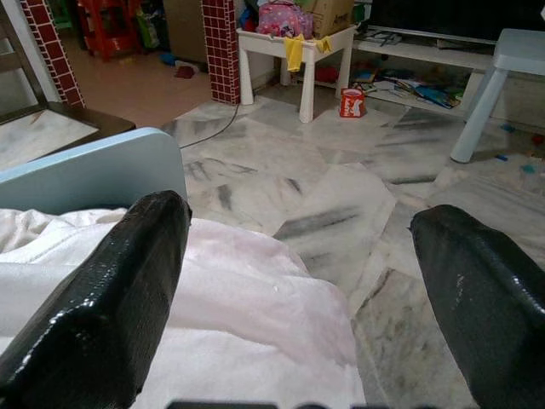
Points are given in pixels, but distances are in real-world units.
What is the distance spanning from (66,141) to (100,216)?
2.043ft

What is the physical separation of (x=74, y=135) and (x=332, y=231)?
0.81 meters

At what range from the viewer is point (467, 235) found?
0.08m

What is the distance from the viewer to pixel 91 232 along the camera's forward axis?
0.905ft

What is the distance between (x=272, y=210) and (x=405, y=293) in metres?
0.52

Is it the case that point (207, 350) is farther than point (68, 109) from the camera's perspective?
No

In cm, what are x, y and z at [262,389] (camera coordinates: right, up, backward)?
(-0.6, -11.6, -21.5)

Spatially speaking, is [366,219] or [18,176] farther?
[366,219]

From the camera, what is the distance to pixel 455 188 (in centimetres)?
134.6

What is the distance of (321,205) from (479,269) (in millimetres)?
1213

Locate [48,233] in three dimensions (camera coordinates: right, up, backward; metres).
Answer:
(-0.200, -0.026, -0.306)

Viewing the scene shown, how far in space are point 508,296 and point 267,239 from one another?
0.24 meters

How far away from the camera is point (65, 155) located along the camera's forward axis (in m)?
0.38

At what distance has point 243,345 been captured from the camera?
0.777ft

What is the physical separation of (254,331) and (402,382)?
72.4cm

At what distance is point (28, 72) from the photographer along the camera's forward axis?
3.199ft

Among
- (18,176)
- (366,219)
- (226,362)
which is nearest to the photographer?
(226,362)

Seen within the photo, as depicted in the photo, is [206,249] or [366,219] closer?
[206,249]

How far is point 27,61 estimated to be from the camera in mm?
968

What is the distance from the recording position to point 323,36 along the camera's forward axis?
160.3 centimetres

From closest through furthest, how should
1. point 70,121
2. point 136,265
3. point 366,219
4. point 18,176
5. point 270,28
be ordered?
point 136,265 → point 18,176 → point 70,121 → point 366,219 → point 270,28

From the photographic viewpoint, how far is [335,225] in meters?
1.20

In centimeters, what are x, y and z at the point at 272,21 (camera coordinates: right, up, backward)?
(0.2, 84.7, -159.8)
